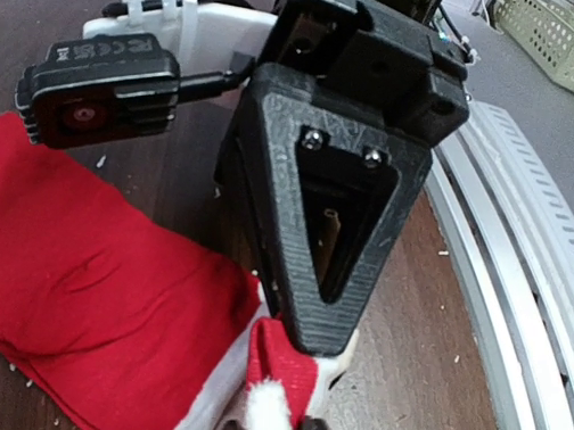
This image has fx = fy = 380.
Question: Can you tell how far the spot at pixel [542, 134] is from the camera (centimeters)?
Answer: Looks like 30.6 cm.

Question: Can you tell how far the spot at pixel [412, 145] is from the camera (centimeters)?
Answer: Roughly 13.1 cm from the viewpoint.

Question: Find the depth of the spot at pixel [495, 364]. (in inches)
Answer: That's 6.0 in.

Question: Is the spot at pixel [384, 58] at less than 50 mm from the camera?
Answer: no

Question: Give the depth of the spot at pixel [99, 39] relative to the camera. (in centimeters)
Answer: Roughly 10.6 cm.

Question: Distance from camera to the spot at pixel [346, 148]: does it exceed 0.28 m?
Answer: no

